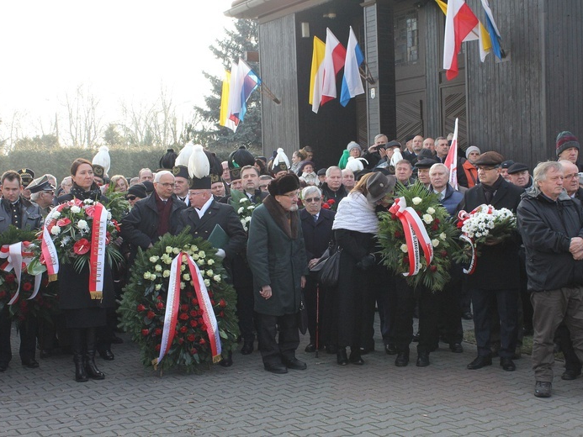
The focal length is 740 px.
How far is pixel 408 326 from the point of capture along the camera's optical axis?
8095 mm

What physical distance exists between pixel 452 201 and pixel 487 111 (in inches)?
243

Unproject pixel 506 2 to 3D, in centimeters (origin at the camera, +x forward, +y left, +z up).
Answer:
(1377, -397, 401)

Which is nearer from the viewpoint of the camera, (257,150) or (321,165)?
(321,165)

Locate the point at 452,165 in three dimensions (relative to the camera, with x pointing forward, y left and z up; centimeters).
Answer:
(1126, -243, 80)

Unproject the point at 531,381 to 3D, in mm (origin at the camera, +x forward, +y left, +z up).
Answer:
(7139, -2302, -1571)

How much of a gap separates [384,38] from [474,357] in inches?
452

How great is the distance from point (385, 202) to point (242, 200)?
199 centimetres

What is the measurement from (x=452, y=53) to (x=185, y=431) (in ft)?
33.1

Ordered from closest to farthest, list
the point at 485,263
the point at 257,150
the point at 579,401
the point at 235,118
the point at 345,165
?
the point at 579,401, the point at 485,263, the point at 345,165, the point at 235,118, the point at 257,150

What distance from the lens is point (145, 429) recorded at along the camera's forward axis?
6155mm

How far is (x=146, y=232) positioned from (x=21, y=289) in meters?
1.55

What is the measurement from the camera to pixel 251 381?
25.0 feet

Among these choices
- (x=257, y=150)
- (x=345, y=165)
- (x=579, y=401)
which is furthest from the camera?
(x=257, y=150)

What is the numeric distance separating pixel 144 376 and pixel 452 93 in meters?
12.2

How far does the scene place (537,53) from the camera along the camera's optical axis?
522 inches

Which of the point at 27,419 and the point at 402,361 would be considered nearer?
the point at 27,419

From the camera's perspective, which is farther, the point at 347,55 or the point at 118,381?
the point at 347,55

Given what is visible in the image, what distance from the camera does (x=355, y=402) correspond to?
672 centimetres

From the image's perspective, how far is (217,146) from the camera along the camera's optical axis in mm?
35771

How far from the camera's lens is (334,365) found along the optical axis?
8.25m

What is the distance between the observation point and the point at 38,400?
7170 millimetres

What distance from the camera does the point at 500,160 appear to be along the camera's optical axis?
7.82 metres
